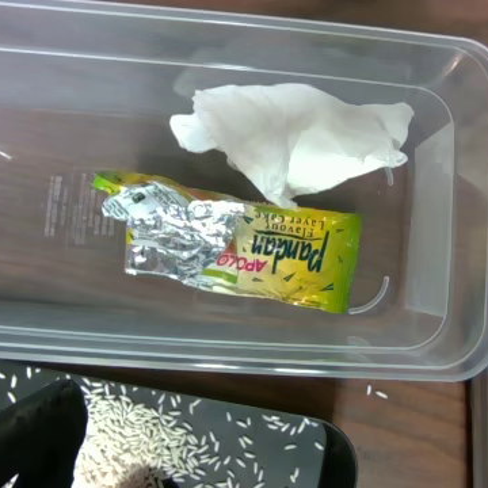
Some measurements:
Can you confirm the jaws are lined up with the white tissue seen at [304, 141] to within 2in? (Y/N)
Y
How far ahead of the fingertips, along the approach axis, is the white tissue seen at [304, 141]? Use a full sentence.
The forward offset of the white tissue seen at [304, 141] from the gripper's fingertips along the tool axis is 13.7cm.
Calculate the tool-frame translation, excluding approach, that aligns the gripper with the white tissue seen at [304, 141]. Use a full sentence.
The sideways and vertical offset from the gripper's axis to the white tissue seen at [304, 141] is 0.5cm to the right and 2.5cm up.
